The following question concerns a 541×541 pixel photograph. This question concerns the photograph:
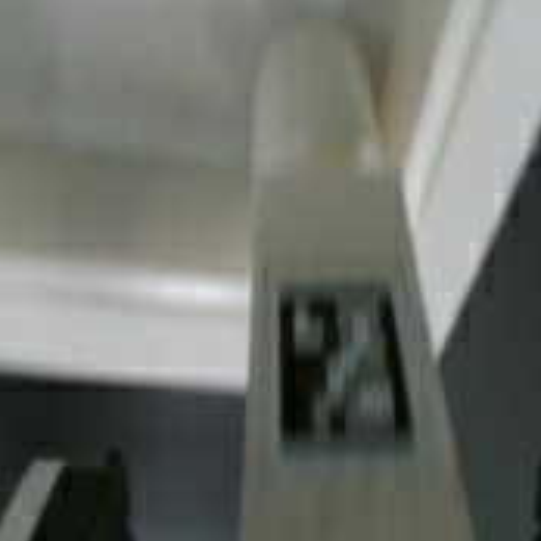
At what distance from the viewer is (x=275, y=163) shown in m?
0.120

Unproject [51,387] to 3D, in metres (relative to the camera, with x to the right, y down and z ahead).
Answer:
(-0.082, 0.024, 0.191)

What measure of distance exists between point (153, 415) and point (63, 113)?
87 millimetres

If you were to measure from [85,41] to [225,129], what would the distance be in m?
0.037

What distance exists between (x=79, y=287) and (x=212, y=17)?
0.057 m

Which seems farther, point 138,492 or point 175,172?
point 138,492

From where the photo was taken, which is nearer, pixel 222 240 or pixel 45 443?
pixel 222 240

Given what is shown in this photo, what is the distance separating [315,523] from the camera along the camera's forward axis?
8.6 centimetres

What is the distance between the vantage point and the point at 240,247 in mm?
144

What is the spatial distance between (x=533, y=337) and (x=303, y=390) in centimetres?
13.3

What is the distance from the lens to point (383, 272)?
0.339ft

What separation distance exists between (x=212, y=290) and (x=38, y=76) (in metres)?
0.054

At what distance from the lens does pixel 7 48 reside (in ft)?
0.401

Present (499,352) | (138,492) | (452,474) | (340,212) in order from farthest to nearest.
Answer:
(138,492)
(499,352)
(340,212)
(452,474)

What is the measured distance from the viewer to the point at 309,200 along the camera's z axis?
0.367 ft

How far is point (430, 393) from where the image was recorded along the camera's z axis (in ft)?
0.304

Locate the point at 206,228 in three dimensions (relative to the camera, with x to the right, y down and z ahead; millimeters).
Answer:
(-18, -7, 143)

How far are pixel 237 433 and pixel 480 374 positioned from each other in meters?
0.101

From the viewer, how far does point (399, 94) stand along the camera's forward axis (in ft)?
0.408

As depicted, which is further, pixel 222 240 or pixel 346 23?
pixel 222 240

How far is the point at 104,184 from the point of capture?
141 mm

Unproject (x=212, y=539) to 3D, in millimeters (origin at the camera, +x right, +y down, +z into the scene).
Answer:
(-28, 75, 250)

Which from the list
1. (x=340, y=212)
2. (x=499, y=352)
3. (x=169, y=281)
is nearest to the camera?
(x=340, y=212)
